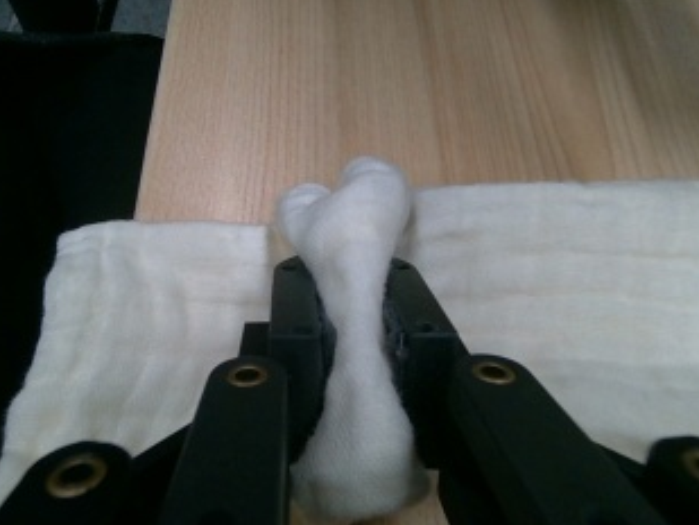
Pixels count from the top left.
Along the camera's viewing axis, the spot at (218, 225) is 12.4 cm out.
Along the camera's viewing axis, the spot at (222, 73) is 14.8 cm out.
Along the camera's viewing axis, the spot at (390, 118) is 14.1 cm out.
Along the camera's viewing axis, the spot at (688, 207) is 13.0 cm out.
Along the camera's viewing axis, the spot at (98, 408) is 8.5 cm out.
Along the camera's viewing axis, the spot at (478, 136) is 13.9 cm out.
